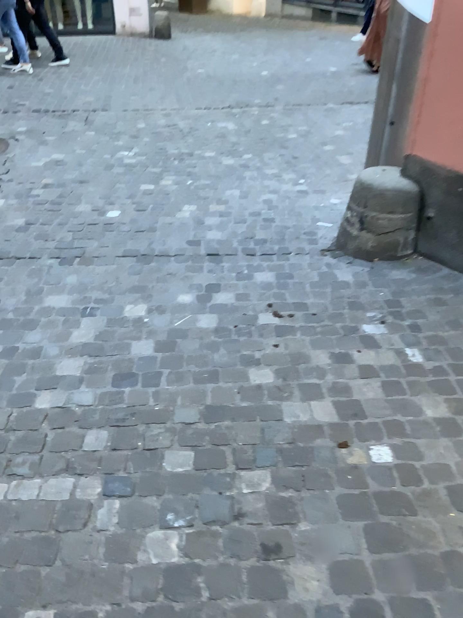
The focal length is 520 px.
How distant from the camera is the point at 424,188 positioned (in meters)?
2.67

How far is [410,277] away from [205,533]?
5.67 ft

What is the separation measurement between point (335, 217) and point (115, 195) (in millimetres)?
1473

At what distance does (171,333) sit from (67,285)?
682 millimetres

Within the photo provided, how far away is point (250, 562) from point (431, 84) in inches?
88.7

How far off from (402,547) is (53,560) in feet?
2.92

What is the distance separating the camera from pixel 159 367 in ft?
6.49

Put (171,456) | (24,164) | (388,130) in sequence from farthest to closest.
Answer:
(24,164) > (388,130) > (171,456)

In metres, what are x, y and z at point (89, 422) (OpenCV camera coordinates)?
(-0.47, 0.40, 1.72)

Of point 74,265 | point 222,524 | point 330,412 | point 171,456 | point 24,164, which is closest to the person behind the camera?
point 222,524

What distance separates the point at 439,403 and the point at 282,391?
0.54m

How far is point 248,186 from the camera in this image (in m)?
3.66

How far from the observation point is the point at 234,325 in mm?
2221

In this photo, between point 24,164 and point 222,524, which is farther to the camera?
point 24,164

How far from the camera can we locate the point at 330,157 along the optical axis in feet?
13.8

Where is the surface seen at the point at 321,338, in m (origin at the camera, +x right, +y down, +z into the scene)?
(0.37, 0.15, 2.14)

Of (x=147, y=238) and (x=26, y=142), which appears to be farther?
(x=26, y=142)

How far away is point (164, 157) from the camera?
4.19 metres

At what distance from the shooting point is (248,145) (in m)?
4.46

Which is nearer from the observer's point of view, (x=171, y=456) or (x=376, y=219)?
(x=171, y=456)

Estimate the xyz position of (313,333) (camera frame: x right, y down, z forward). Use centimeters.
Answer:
(35, 13, 217)

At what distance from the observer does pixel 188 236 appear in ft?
9.80

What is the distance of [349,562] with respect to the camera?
1.29 m
